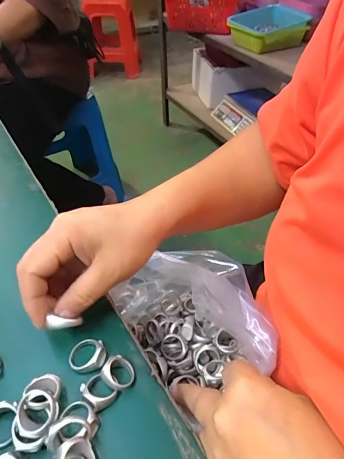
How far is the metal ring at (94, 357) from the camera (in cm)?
26.4
